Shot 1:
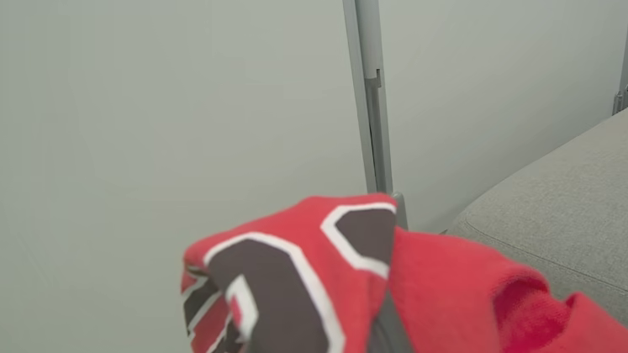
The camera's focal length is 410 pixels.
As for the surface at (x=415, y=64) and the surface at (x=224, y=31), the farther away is the surface at (x=415, y=64).
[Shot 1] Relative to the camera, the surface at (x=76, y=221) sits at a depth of 20.6 inches.
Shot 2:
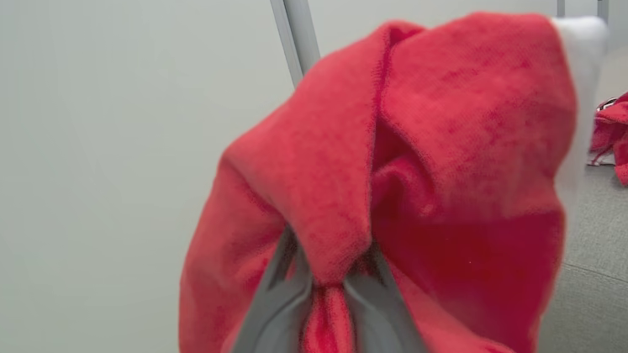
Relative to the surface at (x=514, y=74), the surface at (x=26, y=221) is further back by 16.5 inches.
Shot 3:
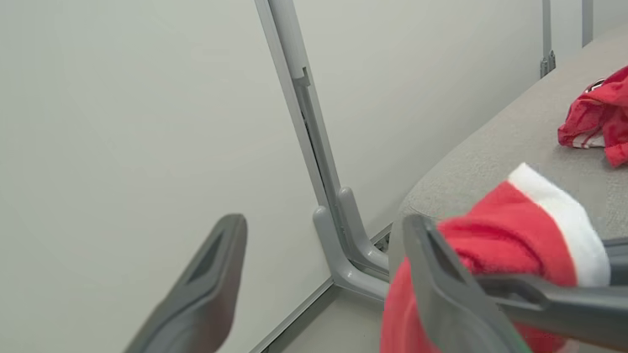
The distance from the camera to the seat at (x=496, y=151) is 22.0 inches.
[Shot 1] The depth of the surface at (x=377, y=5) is 27.9 inches.
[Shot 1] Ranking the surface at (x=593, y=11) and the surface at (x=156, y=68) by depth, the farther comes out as the surface at (x=593, y=11).
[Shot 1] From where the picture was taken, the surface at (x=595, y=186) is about 19.7 inches away.
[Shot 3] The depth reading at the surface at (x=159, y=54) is 22.6 inches.
